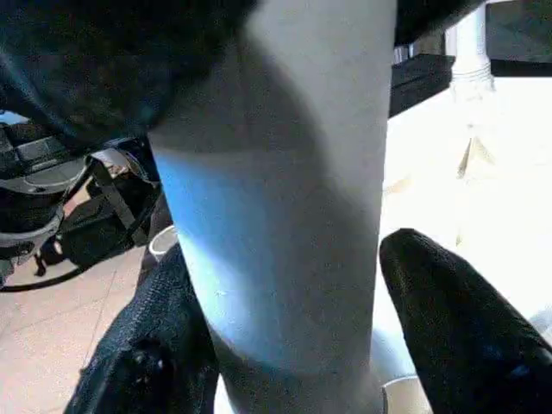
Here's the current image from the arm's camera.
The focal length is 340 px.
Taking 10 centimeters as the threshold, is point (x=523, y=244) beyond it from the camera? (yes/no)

Yes

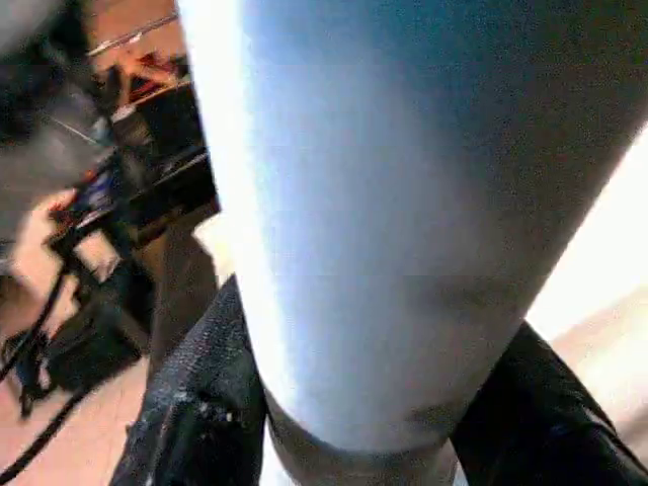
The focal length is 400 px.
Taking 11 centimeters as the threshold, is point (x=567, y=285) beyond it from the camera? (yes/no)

Yes

